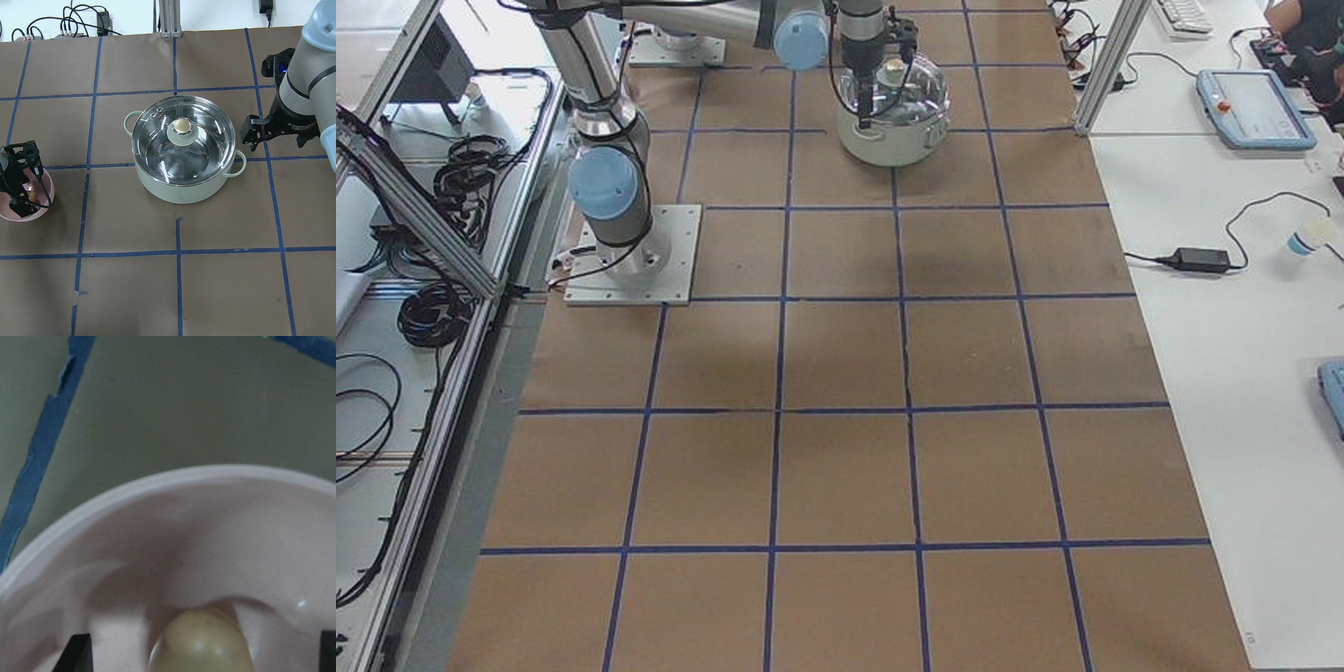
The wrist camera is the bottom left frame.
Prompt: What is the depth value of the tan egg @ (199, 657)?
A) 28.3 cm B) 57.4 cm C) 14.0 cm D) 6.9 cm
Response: C)

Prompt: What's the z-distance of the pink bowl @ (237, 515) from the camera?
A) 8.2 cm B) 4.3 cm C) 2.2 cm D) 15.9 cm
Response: D)

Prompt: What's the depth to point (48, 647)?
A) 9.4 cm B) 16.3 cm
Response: B)

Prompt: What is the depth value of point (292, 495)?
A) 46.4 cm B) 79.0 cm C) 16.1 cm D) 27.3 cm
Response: C)

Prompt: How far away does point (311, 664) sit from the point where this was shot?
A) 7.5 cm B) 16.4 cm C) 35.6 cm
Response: B)

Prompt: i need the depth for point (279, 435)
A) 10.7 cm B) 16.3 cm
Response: B)

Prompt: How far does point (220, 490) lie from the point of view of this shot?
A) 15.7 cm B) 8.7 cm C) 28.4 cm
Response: A)

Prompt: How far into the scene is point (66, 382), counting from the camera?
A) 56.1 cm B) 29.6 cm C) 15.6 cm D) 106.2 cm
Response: C)

